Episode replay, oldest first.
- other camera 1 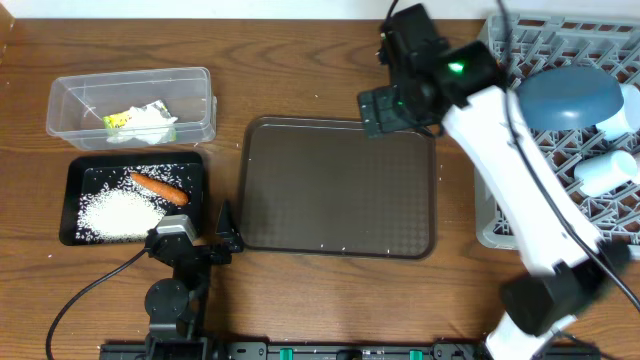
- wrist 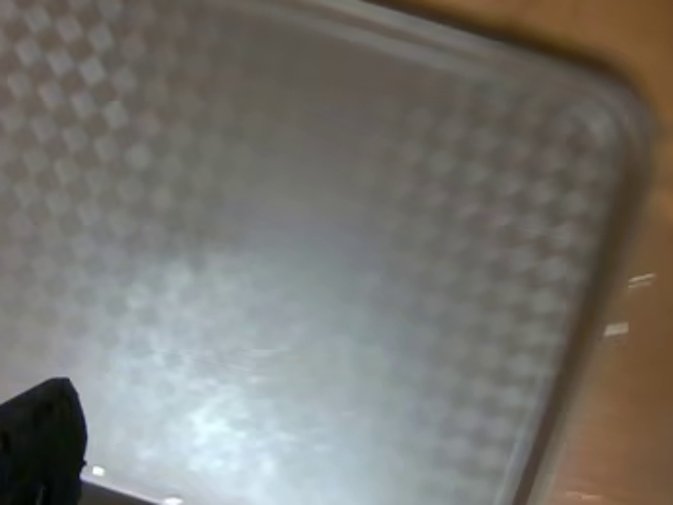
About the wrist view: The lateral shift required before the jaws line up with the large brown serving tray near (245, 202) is 7 cm to the left.
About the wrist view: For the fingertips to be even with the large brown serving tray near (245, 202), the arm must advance 23 cm.
